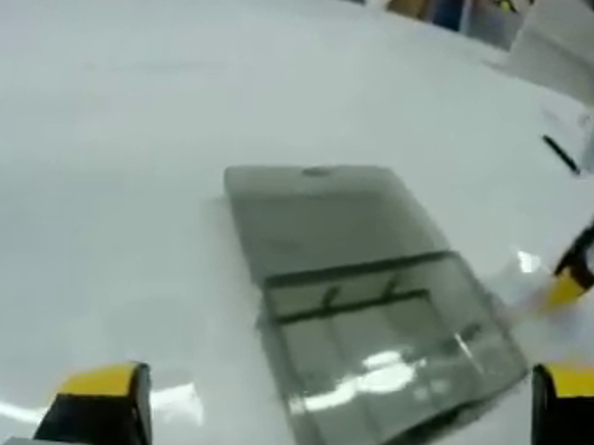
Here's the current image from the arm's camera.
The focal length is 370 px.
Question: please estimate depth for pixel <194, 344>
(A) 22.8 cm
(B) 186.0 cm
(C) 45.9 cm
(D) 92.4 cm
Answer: (A) 22.8 cm

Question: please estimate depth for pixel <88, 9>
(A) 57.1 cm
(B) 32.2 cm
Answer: (A) 57.1 cm

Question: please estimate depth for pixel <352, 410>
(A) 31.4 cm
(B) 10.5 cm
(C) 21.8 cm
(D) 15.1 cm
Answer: (C) 21.8 cm

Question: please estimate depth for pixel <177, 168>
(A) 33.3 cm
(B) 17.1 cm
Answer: (A) 33.3 cm

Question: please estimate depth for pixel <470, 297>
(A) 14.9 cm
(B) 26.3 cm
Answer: (B) 26.3 cm

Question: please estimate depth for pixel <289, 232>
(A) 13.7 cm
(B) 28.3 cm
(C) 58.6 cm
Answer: (B) 28.3 cm

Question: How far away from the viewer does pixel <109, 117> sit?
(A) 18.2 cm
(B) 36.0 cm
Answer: (B) 36.0 cm

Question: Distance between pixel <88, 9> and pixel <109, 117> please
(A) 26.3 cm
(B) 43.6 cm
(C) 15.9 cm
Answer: (B) 43.6 cm

